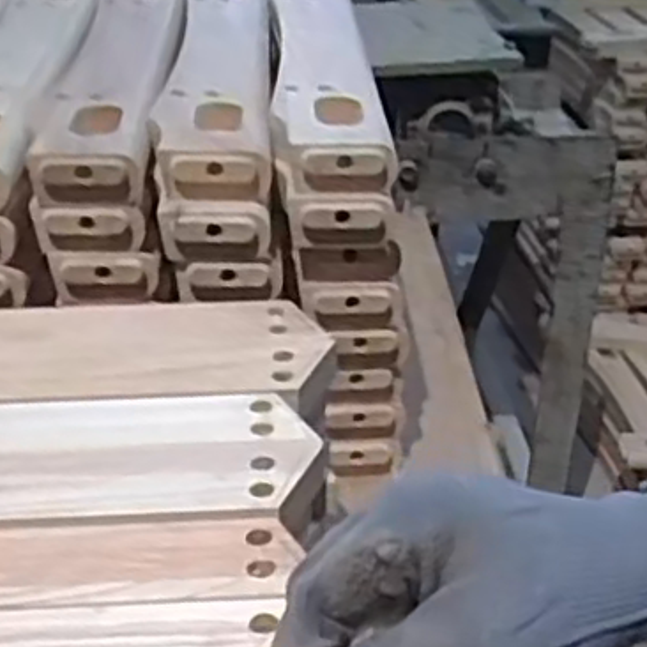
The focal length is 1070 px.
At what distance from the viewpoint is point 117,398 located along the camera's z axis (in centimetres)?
48.5

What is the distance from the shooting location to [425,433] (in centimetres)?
79.3

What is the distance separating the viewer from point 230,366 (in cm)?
51.0

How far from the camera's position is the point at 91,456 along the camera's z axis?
17.39 inches

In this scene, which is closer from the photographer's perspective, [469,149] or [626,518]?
[626,518]

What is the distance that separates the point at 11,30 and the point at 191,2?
156 mm

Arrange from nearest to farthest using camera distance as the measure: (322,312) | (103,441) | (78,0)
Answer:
(103,441), (322,312), (78,0)

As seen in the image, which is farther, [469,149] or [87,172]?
[469,149]

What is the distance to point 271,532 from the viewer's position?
398mm

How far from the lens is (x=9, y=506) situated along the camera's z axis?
0.413 m

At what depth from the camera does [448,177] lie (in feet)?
4.099

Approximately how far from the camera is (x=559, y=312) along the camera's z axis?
1366mm

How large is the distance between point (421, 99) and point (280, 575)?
926 mm

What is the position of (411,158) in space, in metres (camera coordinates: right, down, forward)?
(0.100, -0.187, 1.251)

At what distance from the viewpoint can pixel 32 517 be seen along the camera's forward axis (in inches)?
16.01

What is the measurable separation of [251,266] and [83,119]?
144 mm

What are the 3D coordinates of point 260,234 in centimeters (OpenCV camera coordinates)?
(-3.7, -5.1, 63.3)

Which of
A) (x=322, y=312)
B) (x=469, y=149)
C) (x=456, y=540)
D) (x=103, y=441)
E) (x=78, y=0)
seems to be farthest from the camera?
(x=469, y=149)

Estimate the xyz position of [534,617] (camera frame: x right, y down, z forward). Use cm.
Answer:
(5.8, 8.0, 28.3)

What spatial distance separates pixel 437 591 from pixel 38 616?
0.489 ft

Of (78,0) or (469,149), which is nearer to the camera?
(78,0)

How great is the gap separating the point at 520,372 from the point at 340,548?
1839 mm

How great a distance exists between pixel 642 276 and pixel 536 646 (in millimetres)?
1800
